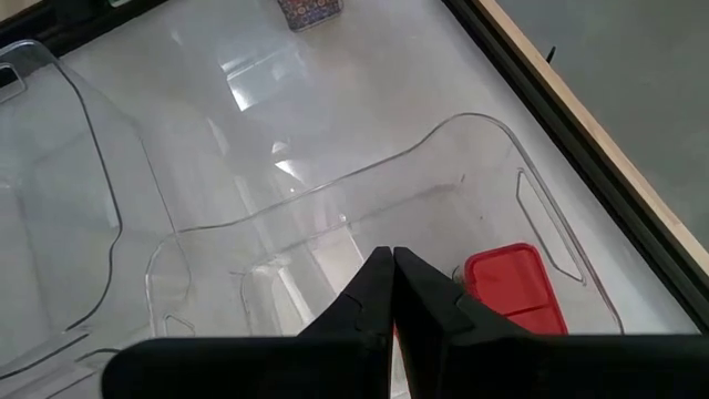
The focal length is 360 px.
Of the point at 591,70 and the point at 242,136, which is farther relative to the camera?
the point at 591,70

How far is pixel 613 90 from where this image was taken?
1226mm

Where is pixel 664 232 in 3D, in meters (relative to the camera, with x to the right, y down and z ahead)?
(0.245, 0.026, 0.287)

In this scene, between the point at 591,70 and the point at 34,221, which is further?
the point at 591,70

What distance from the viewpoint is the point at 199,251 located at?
1.138ft

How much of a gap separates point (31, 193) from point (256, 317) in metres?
0.301

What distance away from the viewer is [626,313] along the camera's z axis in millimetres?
284

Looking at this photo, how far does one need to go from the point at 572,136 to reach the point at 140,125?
444 millimetres

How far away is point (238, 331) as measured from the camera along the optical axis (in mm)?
321

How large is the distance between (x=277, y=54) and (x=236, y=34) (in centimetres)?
6.2

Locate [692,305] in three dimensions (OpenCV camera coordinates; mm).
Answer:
(257, 82, 276)

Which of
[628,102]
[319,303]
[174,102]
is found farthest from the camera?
[628,102]

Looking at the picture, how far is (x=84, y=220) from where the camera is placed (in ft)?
1.227

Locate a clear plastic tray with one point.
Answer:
[486,166]

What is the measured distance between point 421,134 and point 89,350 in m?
0.377

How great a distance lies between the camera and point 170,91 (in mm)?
406

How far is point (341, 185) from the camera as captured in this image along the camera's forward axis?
1.136ft

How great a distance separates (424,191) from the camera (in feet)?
1.094
